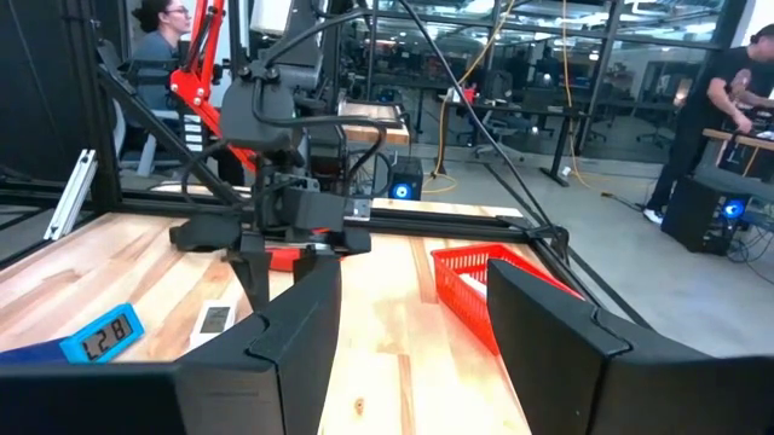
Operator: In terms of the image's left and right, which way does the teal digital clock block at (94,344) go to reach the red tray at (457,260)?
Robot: right
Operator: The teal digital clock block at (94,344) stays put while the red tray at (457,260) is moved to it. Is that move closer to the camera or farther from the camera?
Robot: closer
